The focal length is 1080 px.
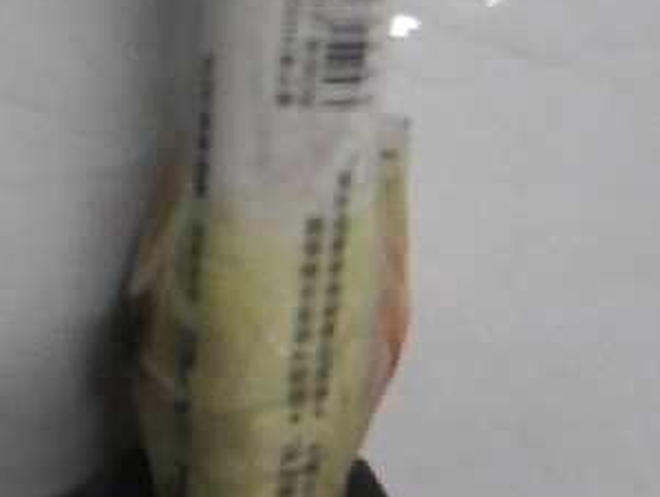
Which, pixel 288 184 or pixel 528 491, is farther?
pixel 528 491

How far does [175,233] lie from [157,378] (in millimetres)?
13

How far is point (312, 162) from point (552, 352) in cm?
5.3

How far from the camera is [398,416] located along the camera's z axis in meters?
0.126

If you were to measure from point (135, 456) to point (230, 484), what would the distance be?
1.04 inches

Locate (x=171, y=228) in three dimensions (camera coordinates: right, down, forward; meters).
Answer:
(-0.013, -0.002, 0.092)

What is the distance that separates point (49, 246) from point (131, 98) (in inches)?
0.68

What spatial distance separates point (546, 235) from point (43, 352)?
0.185ft

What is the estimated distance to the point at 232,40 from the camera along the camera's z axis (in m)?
0.084

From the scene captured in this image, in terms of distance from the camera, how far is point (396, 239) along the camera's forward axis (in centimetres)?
10.6

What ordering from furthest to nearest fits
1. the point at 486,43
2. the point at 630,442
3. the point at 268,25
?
the point at 630,442 > the point at 486,43 > the point at 268,25

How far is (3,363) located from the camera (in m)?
0.111

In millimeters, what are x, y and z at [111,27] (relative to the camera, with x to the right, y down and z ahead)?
(-21, -21, 102)

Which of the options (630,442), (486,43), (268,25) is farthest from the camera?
(630,442)

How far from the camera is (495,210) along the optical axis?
0.395ft

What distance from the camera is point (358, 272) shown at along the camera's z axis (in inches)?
3.53

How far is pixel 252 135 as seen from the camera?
8.5cm

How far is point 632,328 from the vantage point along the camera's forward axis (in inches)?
5.11

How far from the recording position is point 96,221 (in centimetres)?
10.8

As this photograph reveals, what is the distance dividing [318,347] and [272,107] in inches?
0.78

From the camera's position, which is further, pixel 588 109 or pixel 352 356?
pixel 588 109

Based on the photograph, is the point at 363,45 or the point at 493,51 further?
the point at 493,51

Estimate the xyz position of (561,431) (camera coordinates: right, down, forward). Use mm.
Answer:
(27, 22, 132)
